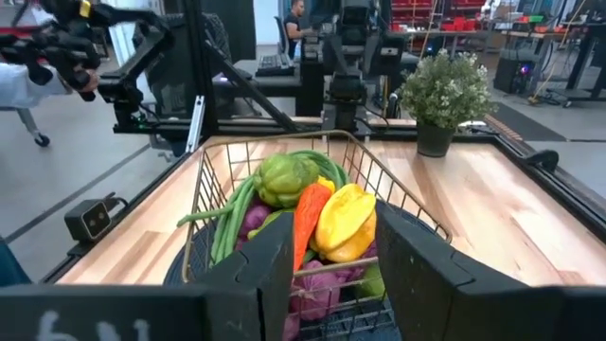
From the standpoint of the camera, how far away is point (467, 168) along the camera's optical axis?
0.645 meters

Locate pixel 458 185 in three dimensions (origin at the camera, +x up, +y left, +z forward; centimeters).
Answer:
(-2.5, -28.9, 58.5)

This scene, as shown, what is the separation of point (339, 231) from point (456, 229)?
0.245 meters

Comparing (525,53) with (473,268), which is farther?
(525,53)

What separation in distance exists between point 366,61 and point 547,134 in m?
3.812

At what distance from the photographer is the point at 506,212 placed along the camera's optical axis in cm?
50.1

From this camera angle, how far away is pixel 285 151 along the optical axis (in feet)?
2.424

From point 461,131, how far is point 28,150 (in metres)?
4.092

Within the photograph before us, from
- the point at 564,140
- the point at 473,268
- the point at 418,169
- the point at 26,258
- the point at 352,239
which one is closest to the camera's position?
the point at 473,268

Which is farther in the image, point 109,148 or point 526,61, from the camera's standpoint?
point 526,61

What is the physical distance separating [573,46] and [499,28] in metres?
1.014

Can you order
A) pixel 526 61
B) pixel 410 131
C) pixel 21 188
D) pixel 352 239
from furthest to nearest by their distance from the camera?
pixel 526 61
pixel 21 188
pixel 410 131
pixel 352 239

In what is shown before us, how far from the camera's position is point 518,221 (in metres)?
0.480

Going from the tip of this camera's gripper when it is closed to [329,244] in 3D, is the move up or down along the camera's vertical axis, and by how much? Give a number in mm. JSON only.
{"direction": "down", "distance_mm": 55}

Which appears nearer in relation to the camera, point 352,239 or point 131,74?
point 352,239

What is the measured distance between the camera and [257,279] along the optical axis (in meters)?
0.061

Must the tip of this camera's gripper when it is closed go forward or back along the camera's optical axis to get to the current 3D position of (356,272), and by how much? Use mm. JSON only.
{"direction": "forward", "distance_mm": 213}

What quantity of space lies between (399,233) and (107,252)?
0.473 meters

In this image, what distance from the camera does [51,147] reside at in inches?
128.46

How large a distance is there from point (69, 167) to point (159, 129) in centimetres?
265.1

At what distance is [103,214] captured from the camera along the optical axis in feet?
1.501

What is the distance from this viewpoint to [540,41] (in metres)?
4.528

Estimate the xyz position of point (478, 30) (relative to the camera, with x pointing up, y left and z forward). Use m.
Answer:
(2.137, -2.591, 4.608)

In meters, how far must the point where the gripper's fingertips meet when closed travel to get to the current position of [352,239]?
0.224

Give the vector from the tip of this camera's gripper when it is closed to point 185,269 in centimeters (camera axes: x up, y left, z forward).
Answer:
(-5.4, 10.1, 11.9)

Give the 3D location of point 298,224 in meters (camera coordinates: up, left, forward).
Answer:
(-0.053, 0.008, 0.314)

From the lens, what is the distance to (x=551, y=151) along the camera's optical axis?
0.625 meters
